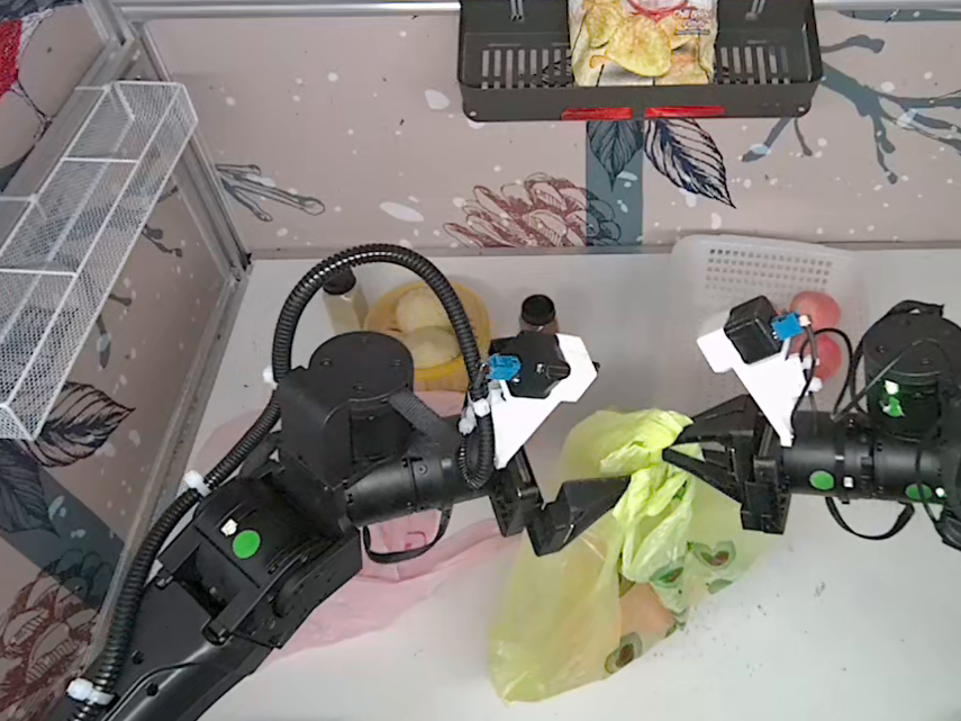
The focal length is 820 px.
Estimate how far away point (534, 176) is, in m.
1.20
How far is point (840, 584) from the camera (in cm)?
90.5
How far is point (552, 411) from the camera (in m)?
0.49
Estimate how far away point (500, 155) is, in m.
1.17
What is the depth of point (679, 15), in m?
0.87
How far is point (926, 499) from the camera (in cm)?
50.6
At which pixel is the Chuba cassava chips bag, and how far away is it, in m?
(644, 0), 0.871 m
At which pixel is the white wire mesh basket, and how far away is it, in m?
(51, 257), 0.801 m
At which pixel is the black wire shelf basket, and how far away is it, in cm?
(516, 59), 95.8 cm
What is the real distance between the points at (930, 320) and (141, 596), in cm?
46.8
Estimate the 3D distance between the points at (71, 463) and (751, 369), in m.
0.78
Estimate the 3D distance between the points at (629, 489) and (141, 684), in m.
0.28
